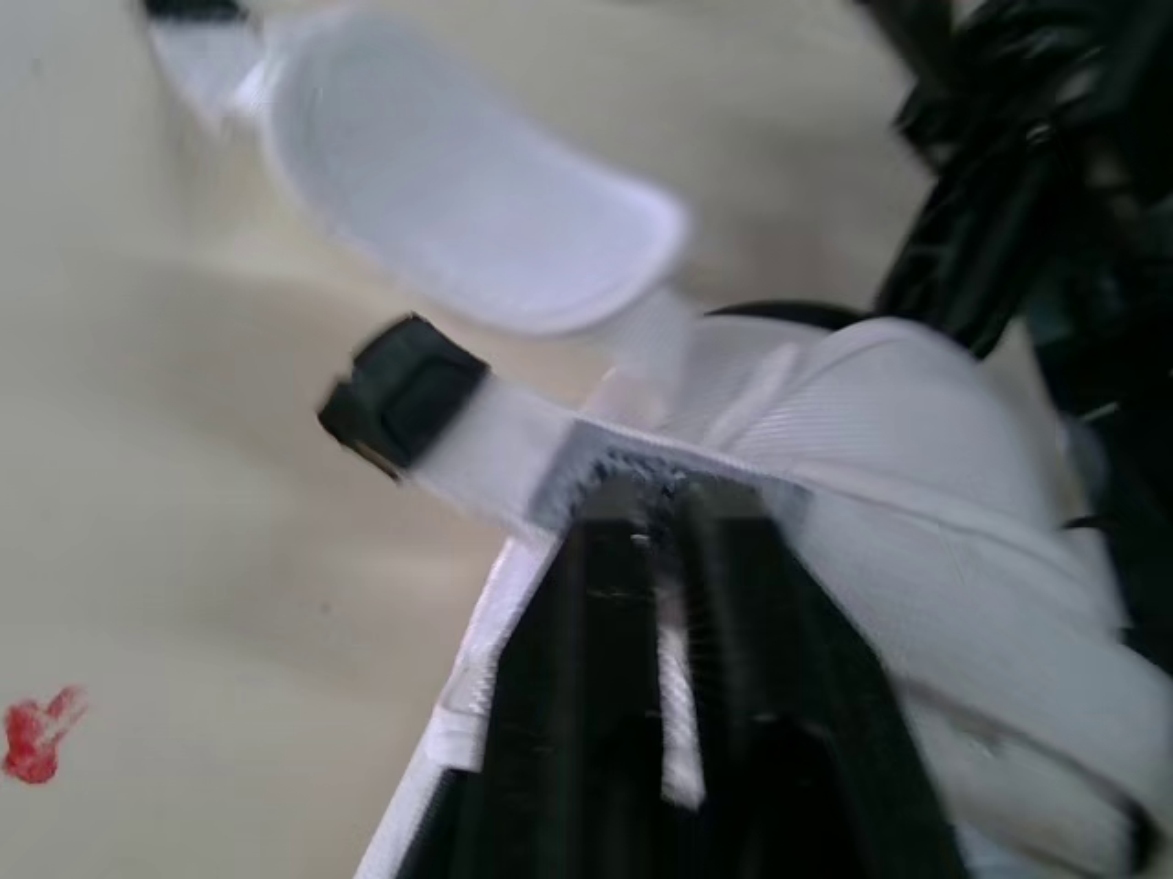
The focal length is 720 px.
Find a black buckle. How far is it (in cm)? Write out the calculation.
Pixel: (413, 379)
Edge pixels: (358, 453), (442, 335)
Span in the image = sqrt((442 - 358)**2 + (453 - 335)**2) = 145 px
Real span ~ 2.2 cm
Depth = focal length * real span / span in the image = 720 * 2.2 / 145 = 10.9 cm
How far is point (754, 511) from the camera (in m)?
0.08
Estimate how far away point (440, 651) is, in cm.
12.1
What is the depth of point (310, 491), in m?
0.12
